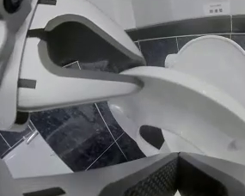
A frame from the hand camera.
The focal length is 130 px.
Looking through the camera, the spot at (174,185) is about ten centimetres away.
The scene depth at the spot at (151,58) is sixty-five centimetres.
As the crow flies, the spot at (174,185) to the spot at (68,143) is fifty centimetres.
